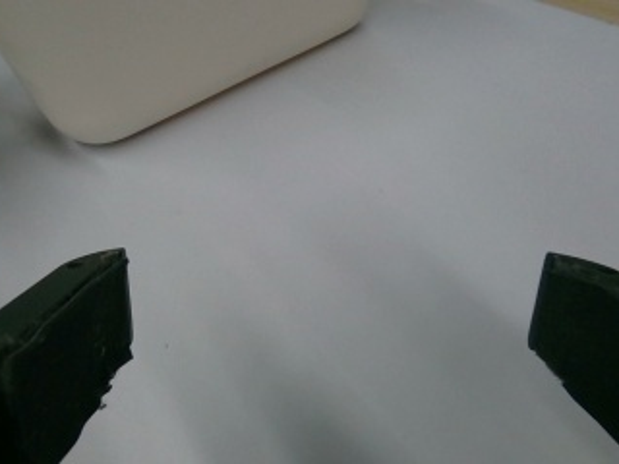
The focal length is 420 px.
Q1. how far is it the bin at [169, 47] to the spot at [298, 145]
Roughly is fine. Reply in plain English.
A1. The 3D distance between the bin at [169, 47] and the spot at [298, 145] comes to 0.09 m.

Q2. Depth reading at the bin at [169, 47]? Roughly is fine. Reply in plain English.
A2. The estimated depth of the bin at [169, 47] from the camera is 0.23 m.

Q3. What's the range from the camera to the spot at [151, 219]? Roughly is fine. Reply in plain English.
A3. Looking through the camera, the spot at [151, 219] is about 0.21 m away.

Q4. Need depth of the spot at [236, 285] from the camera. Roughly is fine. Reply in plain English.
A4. The range from the camera to the spot at [236, 285] is 0.19 m.

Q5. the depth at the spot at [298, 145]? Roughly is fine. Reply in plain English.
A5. The spot at [298, 145] is at a depth of 0.24 m.

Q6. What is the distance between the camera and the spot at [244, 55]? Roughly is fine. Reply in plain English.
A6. As far as I can tell, the spot at [244, 55] is 0.26 m from the camera.

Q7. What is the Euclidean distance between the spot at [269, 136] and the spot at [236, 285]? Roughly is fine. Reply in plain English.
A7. The estimated distance from the spot at [236, 285] to the spot at [269, 136] is 0.10 m.

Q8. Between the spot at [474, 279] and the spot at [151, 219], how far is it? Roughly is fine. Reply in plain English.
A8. The distance from the spot at [151, 219] to the spot at [474, 279] is 0.16 m.

